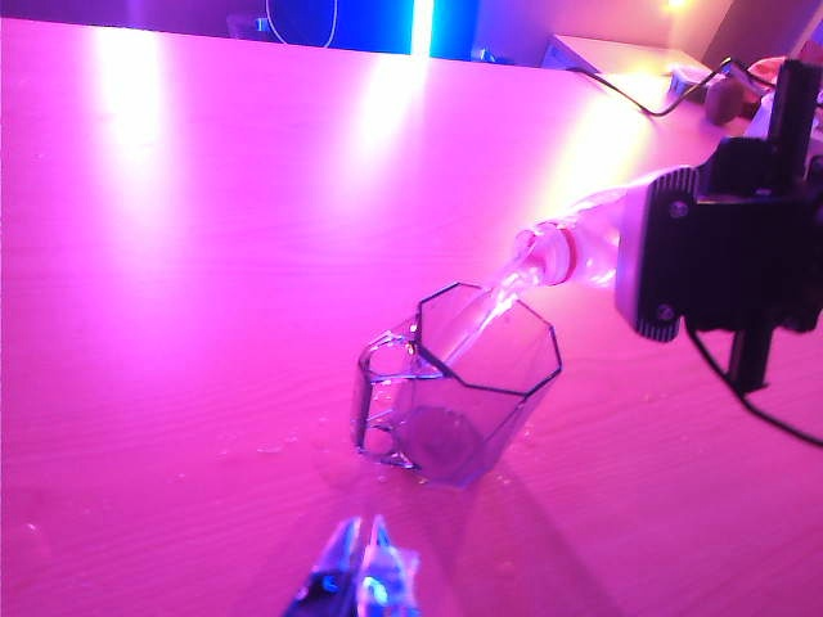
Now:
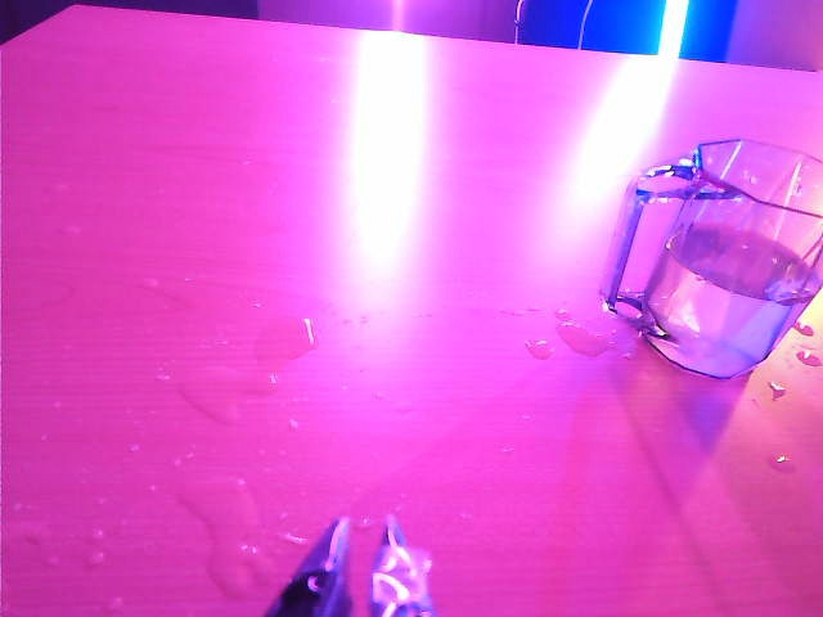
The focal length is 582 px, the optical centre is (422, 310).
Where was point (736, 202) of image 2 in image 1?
[448, 384]
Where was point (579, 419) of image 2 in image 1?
hidden
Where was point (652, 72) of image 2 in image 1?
[404, 78]
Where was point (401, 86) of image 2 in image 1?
[130, 120]
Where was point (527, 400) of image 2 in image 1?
[287, 568]
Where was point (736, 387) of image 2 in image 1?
[471, 492]
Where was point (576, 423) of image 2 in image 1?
hidden
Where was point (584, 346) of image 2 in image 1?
[341, 479]
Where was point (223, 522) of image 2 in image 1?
out of view
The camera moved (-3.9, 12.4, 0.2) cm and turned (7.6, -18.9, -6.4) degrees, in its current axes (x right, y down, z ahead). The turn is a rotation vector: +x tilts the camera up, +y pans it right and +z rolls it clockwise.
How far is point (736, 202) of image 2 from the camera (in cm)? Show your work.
In image 1: (448, 384)
Lens distortion: small
Corrected for the turn = (448, 384) rotated by (-7.6, 18.9, 6.4) degrees = (640, 487)
Disparity in y = 487 - 202 = 285 px
Pixels from centre = 487 - 310 = 177 px
Depth = (focal length × move down - pixels from centre × move ahead) / disparity = (582 × 12.4 - 177 × 0.2) / 285 = (7216.8 - 35.4) / 285 = 7181.4 / 285 = 25.2 cm
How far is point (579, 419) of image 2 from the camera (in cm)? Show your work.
In image 1: hidden, so can't triangulate
Depth by eye ≈ 27.9 cm
